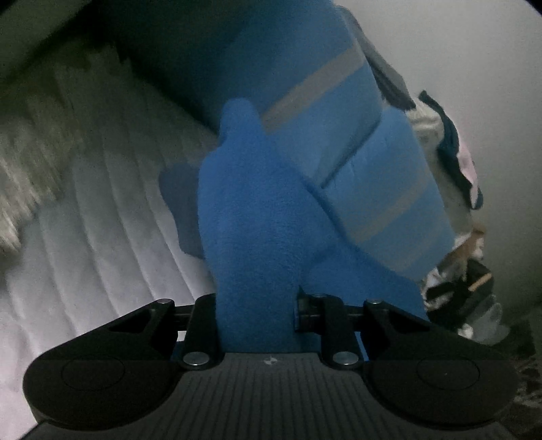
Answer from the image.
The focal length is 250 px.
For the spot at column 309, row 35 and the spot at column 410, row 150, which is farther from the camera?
the spot at column 410, row 150

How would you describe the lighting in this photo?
The lighting is rather dim and uneven.

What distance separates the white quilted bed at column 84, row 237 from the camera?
177 mm

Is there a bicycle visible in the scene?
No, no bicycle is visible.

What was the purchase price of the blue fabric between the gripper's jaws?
The photo cannot show its price.

